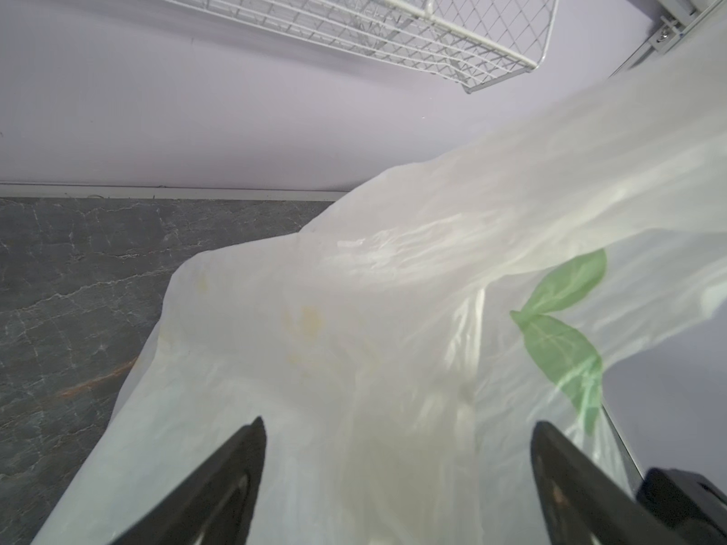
Say the depth of the surface at 56,152. Use centimetres. Roughly is fine. Don't use digits.
thirty-four centimetres
For this photo, is the surface at 407,74 or the surface at 235,492 closer to the camera?
the surface at 235,492
How far back from the lens is the surface at 106,263? Use centimetres. Roughly is fine. Don't use digits.
thirty-four centimetres
Does the surface at 260,218 appear closer to the camera than the surface at 28,489 in this picture? True or false?
false
Tell me the distance between the surface at 106,263 and the surface at 235,492. Use centimetres. Roughly is fine. Don't use digits.
thirty-five centimetres
